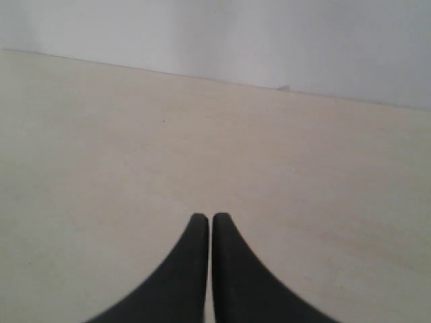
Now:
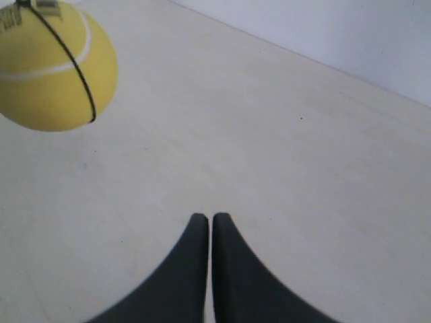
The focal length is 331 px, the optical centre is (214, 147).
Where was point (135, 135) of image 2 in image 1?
[20, 178]
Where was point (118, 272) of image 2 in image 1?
[32, 284]
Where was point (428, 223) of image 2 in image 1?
[257, 165]
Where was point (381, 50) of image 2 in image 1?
[209, 52]
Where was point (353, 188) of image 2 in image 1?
[207, 159]
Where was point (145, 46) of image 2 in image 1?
[13, 97]
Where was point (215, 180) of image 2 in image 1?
[101, 190]
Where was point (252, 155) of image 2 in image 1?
[129, 161]
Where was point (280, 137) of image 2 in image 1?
[149, 140]
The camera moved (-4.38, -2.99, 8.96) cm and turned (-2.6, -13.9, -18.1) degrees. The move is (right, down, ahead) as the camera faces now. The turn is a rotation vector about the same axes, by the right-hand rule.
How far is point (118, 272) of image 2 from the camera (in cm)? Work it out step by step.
Match in image 1: (32, 284)
Lens distortion: small
With the camera's turn undone = (32, 284) rotated by (2.6, 13.9, 18.1) degrees = (100, 210)
Shift in y = 210 - 272 = -62 px
Pixels from centre = 210 - 147 = 63 px
Depth = (focal length * move down - pixels from centre * move ahead) / shift = (331 * (-2.99) - 63 * 8.96) / (-62) = (-989.69 - 564.48) / (-62) = -1554.17 / (-62) = 25.1 cm
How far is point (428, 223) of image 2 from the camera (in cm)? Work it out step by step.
Match in image 1: (257, 165)
Lens distortion: small
With the camera's turn undone = (257, 165) rotated by (2.6, 13.9, 18.1) degrees = (335, 177)
Shift in x = 335 - 428 = -93 px
Pixels from centre = 335 - 214 = 121 px
Depth = (focal length * move right - pixels from centre * move ahead) / shift = (331 * (-4.38) - 121 * 8.96) / (-93) = (-1449.78 - 1084.16) / (-93) = -2533.94 / (-93) = 27.2 cm
